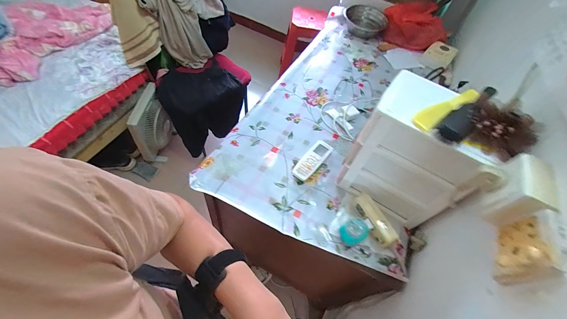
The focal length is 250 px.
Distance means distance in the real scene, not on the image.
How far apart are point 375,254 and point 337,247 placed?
0.095 metres

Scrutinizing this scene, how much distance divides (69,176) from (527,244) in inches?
19.90

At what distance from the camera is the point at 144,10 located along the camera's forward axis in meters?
1.062

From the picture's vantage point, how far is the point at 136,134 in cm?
140.6

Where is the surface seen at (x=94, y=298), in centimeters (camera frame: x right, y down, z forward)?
(-12.2, 9.0, 16.4)

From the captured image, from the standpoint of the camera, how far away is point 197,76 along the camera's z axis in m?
1.355

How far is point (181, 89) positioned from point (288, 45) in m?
0.866

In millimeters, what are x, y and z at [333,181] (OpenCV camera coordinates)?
(147, 63, 742)

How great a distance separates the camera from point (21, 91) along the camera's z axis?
105.7cm

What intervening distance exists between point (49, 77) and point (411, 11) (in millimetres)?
1619

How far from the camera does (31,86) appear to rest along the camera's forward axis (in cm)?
106.3

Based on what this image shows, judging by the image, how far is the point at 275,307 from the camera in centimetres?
28.5

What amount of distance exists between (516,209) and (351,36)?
107.4 centimetres

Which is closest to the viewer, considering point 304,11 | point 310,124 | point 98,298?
point 98,298

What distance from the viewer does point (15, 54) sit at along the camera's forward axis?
107.9cm

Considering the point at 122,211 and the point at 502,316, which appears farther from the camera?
the point at 502,316

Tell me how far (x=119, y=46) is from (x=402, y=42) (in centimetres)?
136.2

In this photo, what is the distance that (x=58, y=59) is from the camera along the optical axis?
3.773 ft

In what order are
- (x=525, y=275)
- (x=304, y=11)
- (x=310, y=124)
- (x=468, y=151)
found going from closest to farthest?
(x=525, y=275), (x=468, y=151), (x=310, y=124), (x=304, y=11)

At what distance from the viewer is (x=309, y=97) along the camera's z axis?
939 mm

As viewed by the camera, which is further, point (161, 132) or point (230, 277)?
point (161, 132)

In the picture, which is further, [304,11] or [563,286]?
[304,11]

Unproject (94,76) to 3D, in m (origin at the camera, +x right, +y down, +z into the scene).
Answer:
(-0.863, -0.381, 1.156)
